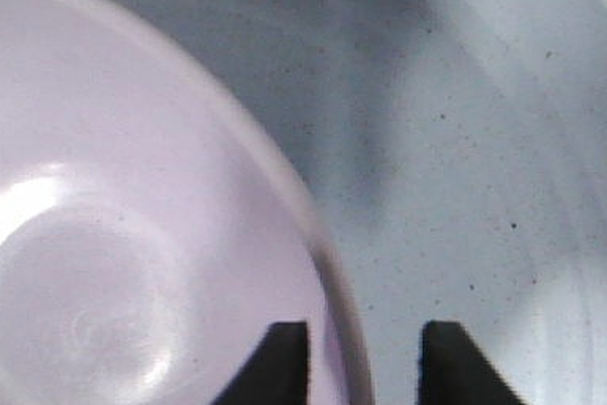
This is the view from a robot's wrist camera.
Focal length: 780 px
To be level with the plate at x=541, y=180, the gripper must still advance 3.5 centimetres.
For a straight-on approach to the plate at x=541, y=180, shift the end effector 3.3 centimetres to the right and 1.9 centimetres up.
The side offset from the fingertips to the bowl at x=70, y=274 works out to 6.2 centimetres to the left.
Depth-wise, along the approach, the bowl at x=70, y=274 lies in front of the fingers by 4.5 centimetres.
